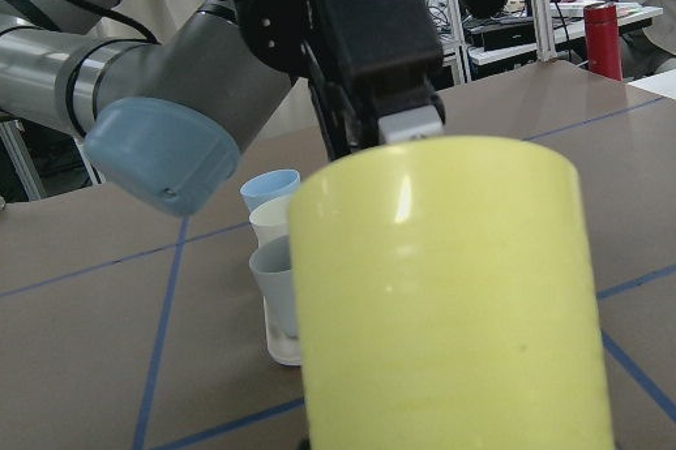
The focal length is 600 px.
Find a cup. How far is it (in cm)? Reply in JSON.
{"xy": [449, 316], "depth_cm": 10.8}
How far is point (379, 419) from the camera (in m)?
0.11
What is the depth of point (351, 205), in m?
0.12
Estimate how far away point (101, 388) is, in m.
0.59
